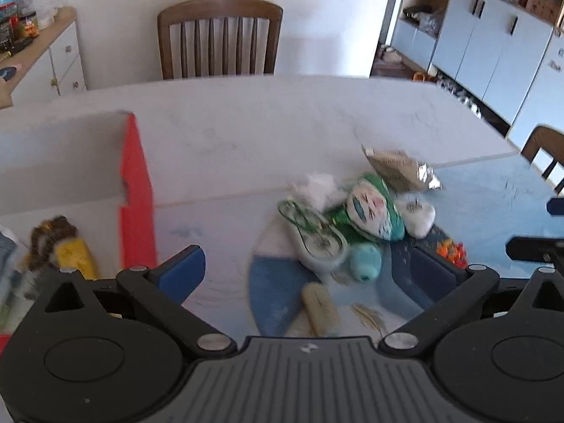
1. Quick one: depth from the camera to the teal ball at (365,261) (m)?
About 0.289 m.
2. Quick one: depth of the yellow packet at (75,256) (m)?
About 0.222 m.
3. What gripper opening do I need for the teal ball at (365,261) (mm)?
About 32 mm.
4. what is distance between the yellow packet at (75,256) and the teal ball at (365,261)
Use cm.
About 27.0 cm.
